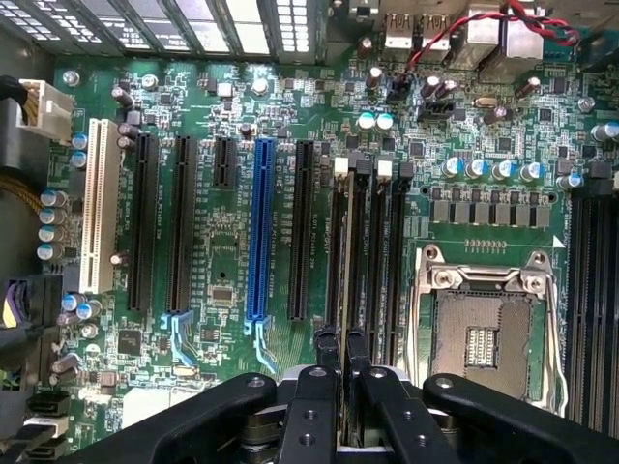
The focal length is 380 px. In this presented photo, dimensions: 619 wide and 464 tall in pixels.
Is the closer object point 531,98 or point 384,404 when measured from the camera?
point 384,404

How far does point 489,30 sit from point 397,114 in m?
0.054

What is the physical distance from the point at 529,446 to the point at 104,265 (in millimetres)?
185

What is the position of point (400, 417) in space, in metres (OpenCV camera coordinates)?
(0.021, 0.041, 0.086)

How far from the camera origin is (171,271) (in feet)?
0.616

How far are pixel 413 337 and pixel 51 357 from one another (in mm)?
184

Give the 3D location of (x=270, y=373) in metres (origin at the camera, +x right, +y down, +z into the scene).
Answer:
(-0.020, 0.071, 0.197)

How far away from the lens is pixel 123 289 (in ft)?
0.649

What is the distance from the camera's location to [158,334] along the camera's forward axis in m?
0.197

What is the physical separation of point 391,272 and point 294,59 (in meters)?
0.120

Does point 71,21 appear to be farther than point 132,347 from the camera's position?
No

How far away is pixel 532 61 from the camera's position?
171mm

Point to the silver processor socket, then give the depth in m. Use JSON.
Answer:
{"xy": [481, 337], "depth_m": 0.194}

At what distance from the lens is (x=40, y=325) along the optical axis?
7.14 inches

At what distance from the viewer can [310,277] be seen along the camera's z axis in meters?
0.197

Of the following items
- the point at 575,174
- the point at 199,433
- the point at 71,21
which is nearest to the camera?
the point at 199,433

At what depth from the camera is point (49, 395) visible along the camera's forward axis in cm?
19.4

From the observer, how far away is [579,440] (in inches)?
3.04
